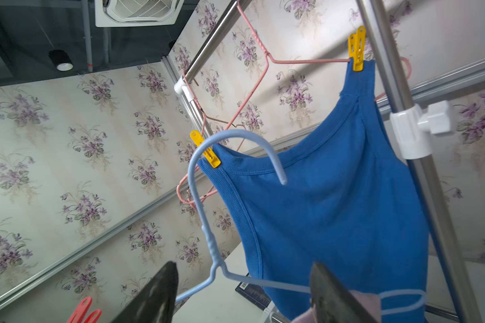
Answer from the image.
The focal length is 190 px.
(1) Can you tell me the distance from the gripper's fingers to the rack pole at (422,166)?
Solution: 9.0 inches
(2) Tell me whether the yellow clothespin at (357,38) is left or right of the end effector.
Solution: right
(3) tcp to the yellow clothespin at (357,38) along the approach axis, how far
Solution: 10.4 inches
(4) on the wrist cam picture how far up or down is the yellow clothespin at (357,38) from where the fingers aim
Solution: 4.8 inches up
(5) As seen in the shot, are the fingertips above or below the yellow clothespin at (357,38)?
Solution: below
